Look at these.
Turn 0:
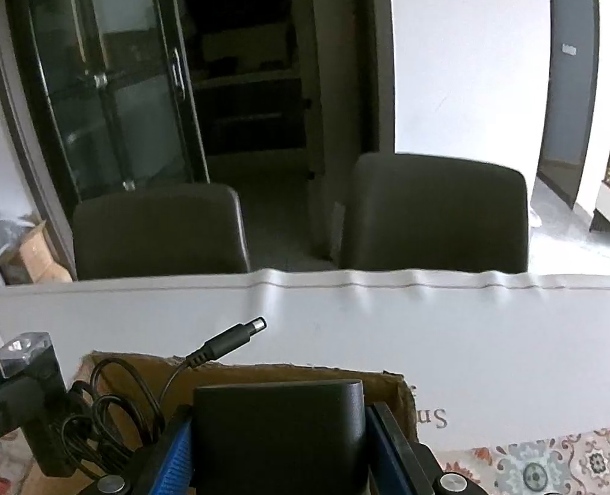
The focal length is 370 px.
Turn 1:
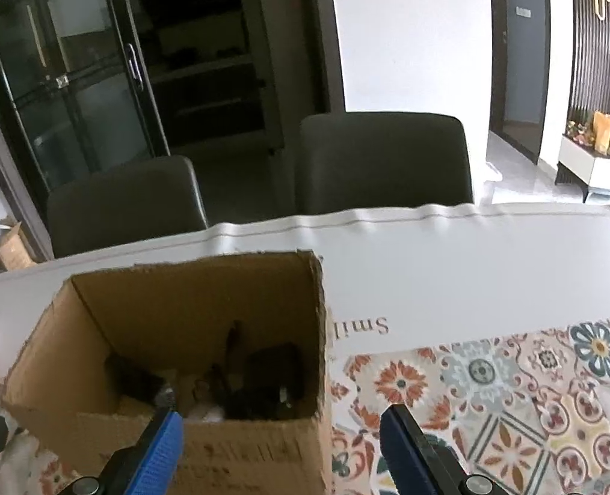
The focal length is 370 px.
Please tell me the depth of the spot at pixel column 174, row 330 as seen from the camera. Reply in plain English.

Somewhere near 327 mm.

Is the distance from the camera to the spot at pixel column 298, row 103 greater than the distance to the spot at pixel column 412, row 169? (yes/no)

Yes

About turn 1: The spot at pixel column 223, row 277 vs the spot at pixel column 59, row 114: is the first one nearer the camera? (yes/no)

Yes

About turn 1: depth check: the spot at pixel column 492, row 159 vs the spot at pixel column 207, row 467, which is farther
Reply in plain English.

The spot at pixel column 492, row 159.

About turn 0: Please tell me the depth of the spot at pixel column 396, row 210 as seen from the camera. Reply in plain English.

697 mm.

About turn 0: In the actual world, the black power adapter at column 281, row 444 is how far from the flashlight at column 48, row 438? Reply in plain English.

Straight line: 115 mm.

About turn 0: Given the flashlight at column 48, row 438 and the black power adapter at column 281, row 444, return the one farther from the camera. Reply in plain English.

I think the flashlight.

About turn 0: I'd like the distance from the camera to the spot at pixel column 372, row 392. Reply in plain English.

Approximately 223 mm.

